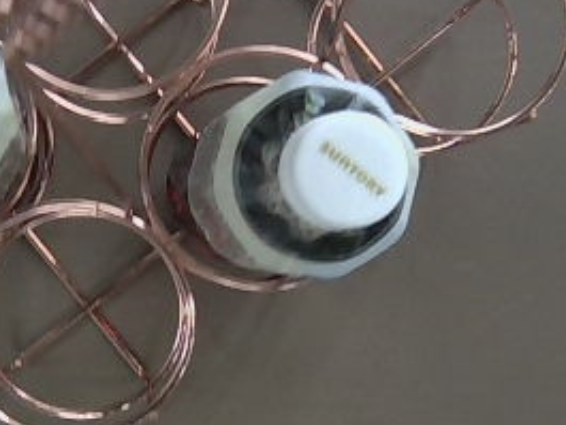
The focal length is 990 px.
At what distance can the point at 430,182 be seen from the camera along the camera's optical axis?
1.417 ft

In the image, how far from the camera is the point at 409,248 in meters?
0.43

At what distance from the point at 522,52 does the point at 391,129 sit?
179 mm

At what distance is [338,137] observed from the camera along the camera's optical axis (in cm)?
27.0

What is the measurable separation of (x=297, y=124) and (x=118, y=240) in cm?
15.3

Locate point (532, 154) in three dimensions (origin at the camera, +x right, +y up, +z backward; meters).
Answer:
(0.107, 0.024, -0.439)

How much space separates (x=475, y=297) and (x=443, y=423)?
2.22 inches

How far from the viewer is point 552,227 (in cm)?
44.1

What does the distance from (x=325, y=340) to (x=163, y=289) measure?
7.3 cm

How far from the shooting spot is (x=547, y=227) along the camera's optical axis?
0.44m

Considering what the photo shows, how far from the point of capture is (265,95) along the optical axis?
0.29 metres

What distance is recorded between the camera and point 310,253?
0.963 feet

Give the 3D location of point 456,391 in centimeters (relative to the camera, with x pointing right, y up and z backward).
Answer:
(7.5, -7.8, -43.5)

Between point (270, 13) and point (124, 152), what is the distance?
0.08m

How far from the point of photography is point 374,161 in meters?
0.27

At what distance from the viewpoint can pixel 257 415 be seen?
421 millimetres

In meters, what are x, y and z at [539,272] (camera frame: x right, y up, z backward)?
(0.110, -0.026, -0.440)
